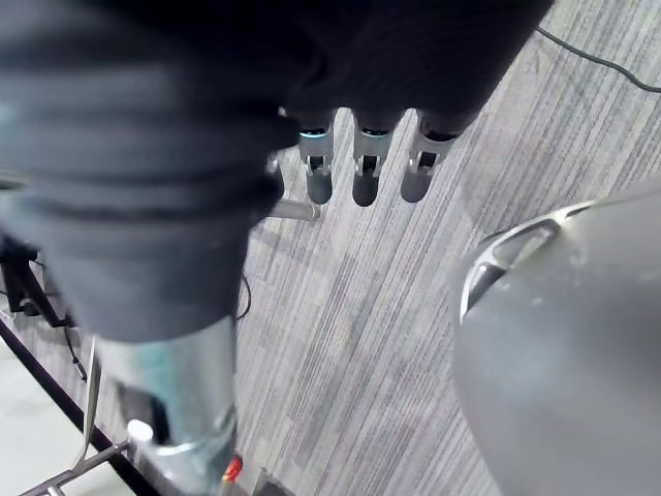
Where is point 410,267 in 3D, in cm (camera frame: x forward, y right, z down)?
(61.7, 17.7, 1.6)

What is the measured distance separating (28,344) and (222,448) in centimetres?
179.3

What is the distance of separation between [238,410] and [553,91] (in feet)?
3.126

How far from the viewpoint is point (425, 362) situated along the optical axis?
2.027ft

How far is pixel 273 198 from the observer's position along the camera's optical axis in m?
0.065

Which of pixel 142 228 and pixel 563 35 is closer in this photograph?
pixel 142 228

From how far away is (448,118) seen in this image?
94mm

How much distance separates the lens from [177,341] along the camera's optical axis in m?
0.066

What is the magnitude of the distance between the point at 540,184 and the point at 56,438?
5.254ft

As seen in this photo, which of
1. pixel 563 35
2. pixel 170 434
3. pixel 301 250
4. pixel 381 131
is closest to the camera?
pixel 170 434

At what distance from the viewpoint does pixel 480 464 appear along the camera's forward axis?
1.928ft

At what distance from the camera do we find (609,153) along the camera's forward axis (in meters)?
0.481

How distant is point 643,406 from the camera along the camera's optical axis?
0.101 meters

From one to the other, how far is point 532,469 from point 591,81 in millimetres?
601

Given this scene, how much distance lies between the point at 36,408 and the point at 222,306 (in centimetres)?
158.9

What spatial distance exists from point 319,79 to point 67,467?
4.752 feet

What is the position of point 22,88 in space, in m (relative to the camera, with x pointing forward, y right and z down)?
(0.040, -0.040, -0.023)

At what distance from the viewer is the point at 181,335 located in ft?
0.214

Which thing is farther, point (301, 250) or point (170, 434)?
point (301, 250)

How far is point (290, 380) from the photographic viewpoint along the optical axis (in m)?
0.751

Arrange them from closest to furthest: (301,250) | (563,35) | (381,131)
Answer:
1. (381,131)
2. (563,35)
3. (301,250)

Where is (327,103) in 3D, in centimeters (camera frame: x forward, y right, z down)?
(8.2, 0.2, -4.1)

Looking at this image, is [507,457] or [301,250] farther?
[301,250]
